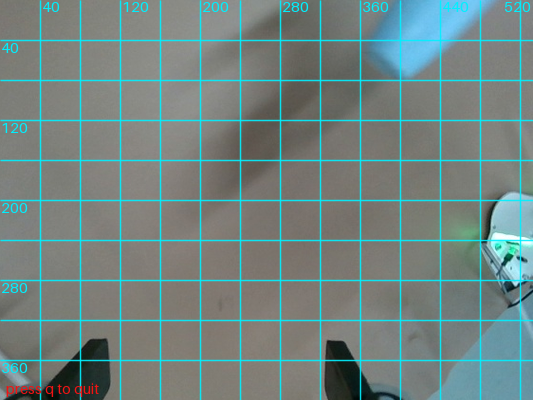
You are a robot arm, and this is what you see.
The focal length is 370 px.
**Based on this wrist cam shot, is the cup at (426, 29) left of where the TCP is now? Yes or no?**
no

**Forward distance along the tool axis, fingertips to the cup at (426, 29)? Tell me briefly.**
About 218 millimeters along the axis.

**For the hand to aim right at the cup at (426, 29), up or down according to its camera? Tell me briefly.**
Up, in its own frame.

